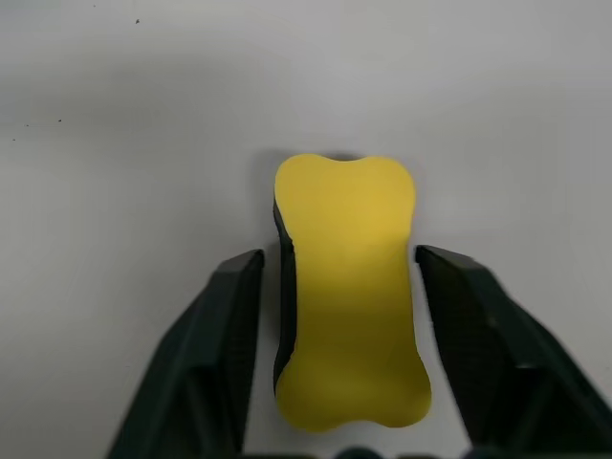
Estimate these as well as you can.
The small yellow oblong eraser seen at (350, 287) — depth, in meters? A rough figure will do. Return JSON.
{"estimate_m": 0.09}
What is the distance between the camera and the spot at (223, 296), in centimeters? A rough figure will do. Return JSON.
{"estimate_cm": 7}
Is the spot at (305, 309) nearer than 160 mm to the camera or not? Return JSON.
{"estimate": true}
